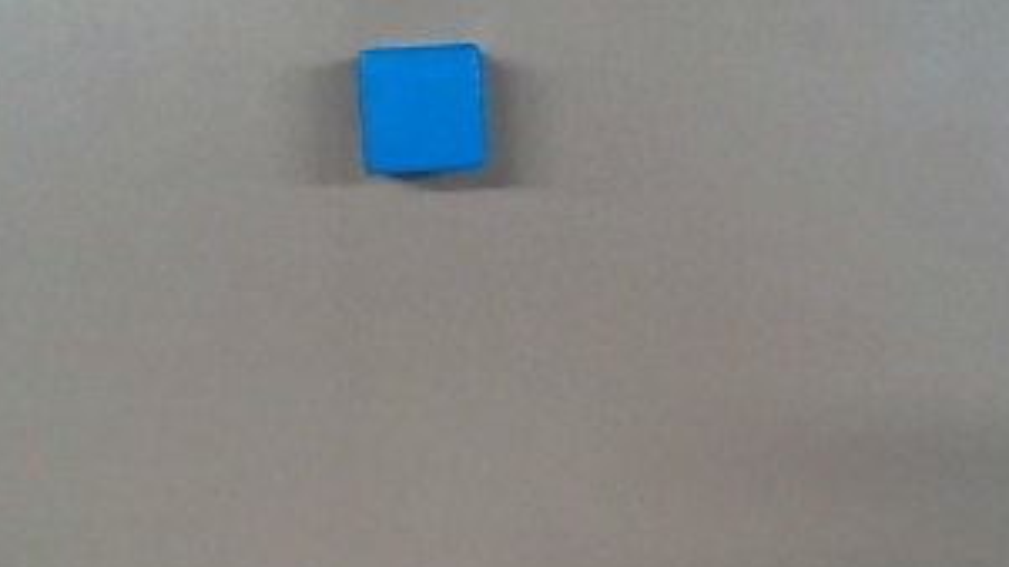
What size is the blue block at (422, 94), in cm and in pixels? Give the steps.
Physical span ≈ 4.9 cm
Opposite edges: (420, 49), (426, 173)
Span in pixels = √((426 − 420)² + (173 − 49)²) = 124 px
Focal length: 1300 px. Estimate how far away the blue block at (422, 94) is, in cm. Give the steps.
Depth = focal length × physical span ÷ span in pixels = 1300 × 4.9 ÷ 124 = 51.4 cm
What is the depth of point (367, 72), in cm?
51.8
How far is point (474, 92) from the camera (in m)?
0.522
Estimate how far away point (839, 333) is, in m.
0.589
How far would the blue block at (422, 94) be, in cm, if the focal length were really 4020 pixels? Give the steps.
Depth = focal length × physical span ÷ span in pixels = 4020 × 4.9 ÷ 124 = 158.9 cm
